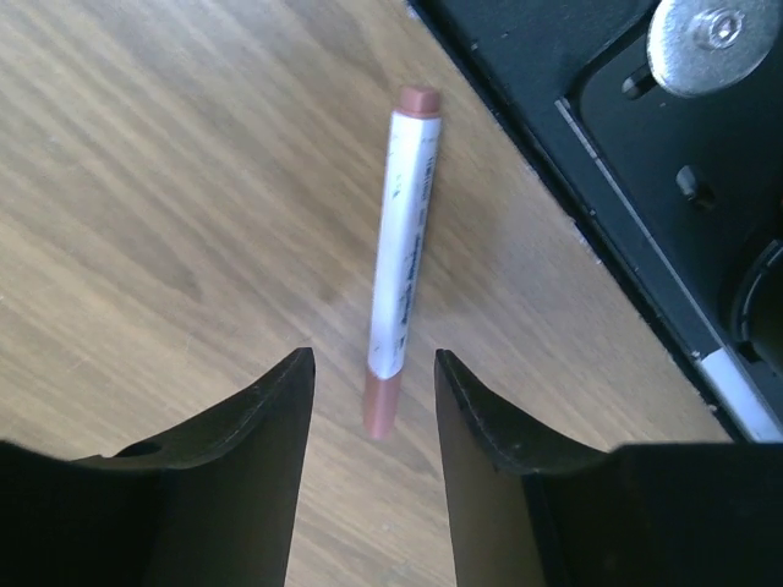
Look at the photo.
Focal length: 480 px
Along the camera's viewing axis, the slim white pen at <414, 131> is 127 millimetres out.
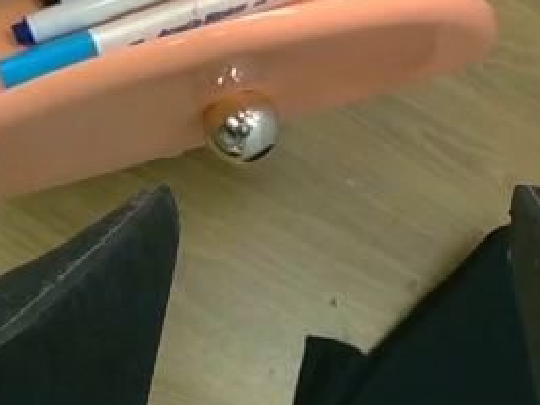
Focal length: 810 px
Along the camera's viewing axis, the blue cap at <46, 54> is 251 millimetres out.
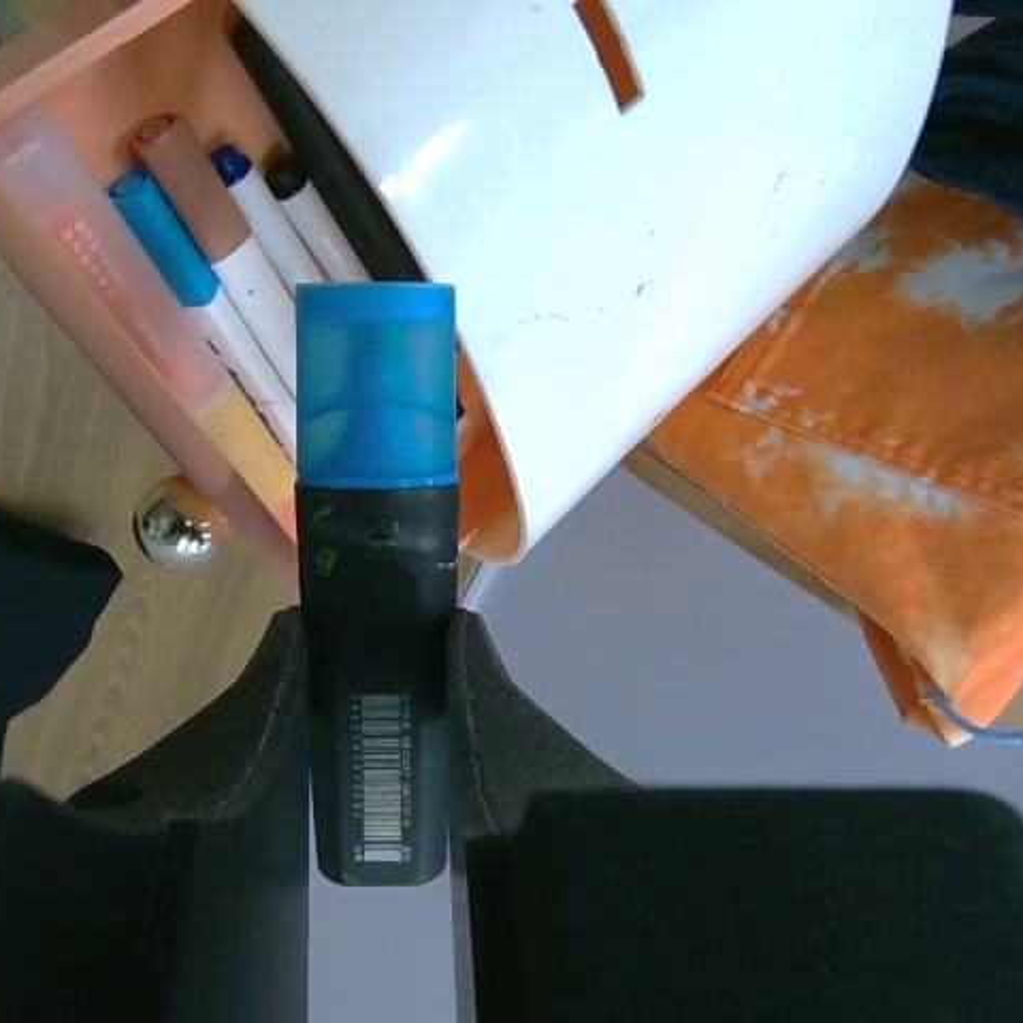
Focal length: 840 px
Along the camera's viewing axis, the small shiny round knob at <182, 531> is 197 millimetres out.
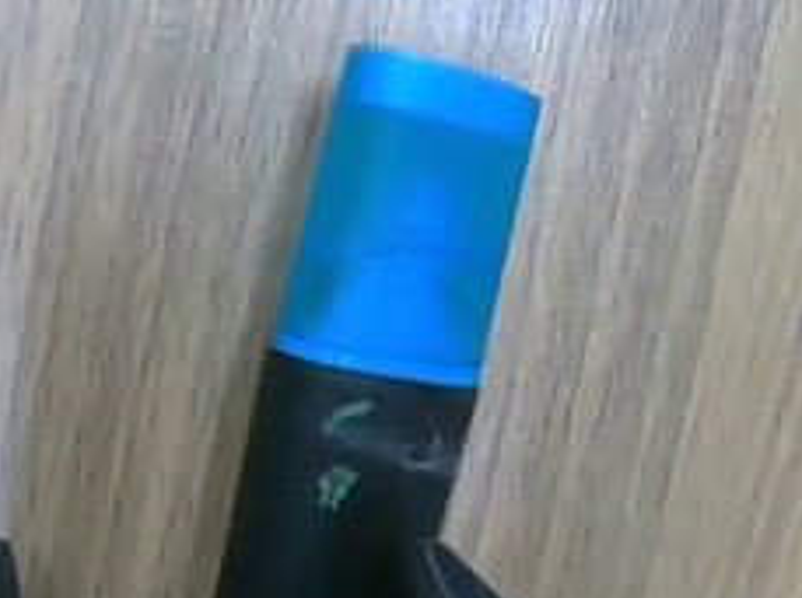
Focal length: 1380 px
Along the camera's viewing axis, the blue cap at <415, 194> is 141 millimetres out.
